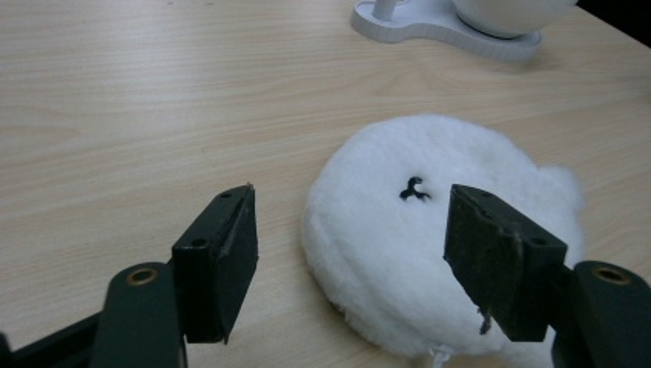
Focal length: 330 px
What's the distance from my viewpoint to the surface at (587, 184)? Round it. Reply in plain English.

Judging by eye, the surface at (587, 184) is 25 cm from the camera.

quick check: the surface at (481, 209) or the surface at (94, 132) closer to cam? Reply in plain English.

From the camera's viewpoint, the closer of the surface at (481, 209) and the surface at (94, 132) is the surface at (481, 209).

Depth of the surface at (126, 266) from the viewer? Round it. Reply in plain English.

From the lens, the surface at (126, 266) is about 14 cm away.

For this image, is the surface at (515, 62) less than 60 cm away from the camera? Write 1 for yes and 0 for no.

1

